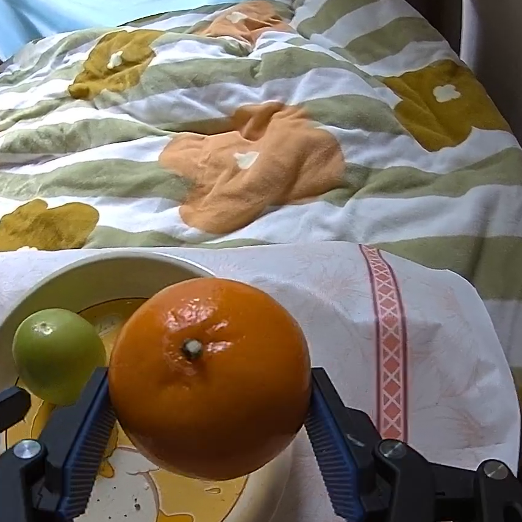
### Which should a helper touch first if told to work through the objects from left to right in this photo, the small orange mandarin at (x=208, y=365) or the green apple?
the green apple

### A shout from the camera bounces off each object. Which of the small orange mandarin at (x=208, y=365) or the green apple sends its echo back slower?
the green apple

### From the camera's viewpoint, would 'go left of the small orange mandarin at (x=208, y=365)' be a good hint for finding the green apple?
yes

